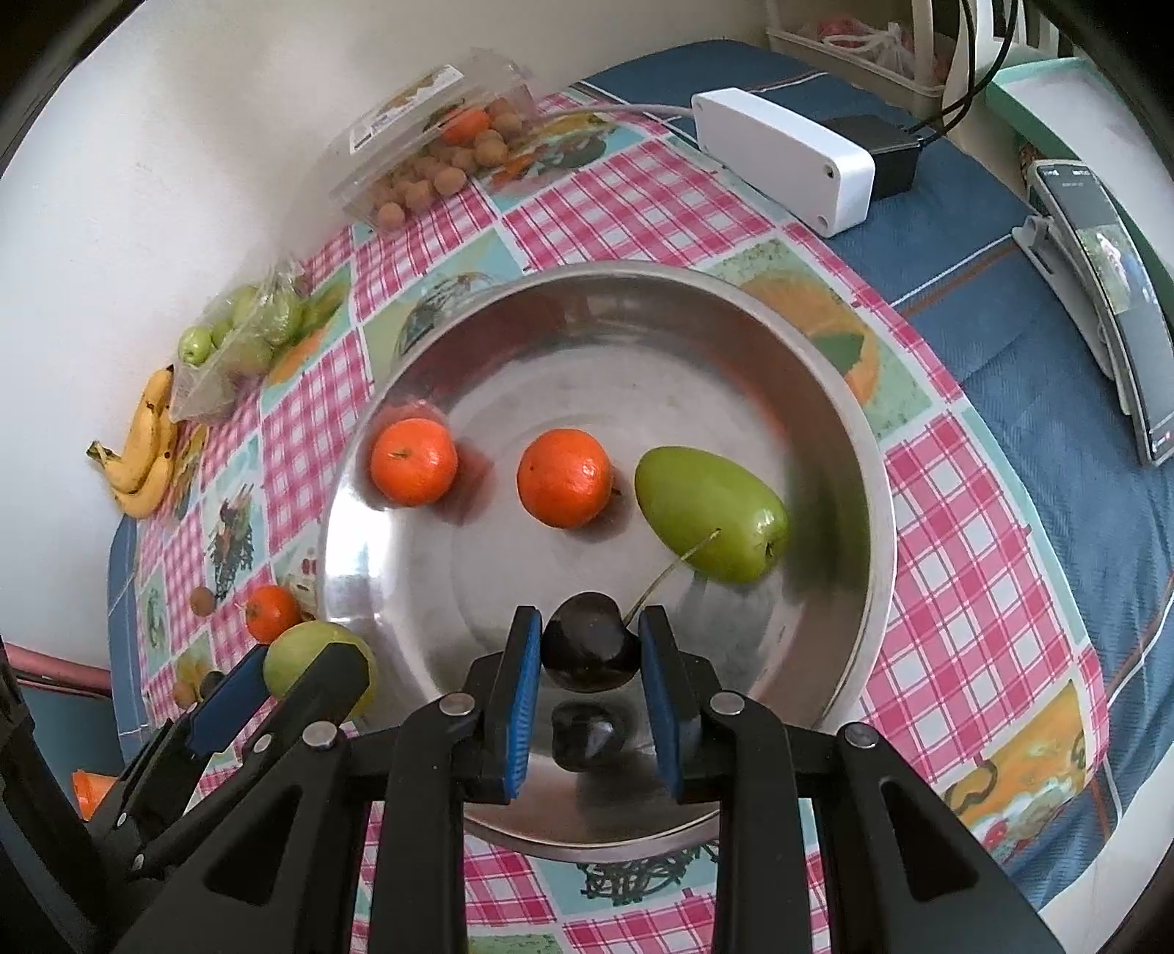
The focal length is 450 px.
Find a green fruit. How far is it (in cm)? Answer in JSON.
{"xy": [690, 492], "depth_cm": 13.6}
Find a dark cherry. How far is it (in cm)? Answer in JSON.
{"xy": [588, 647], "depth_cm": 11.1}
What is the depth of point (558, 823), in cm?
12.9
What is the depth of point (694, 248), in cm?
19.6
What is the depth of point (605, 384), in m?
0.191
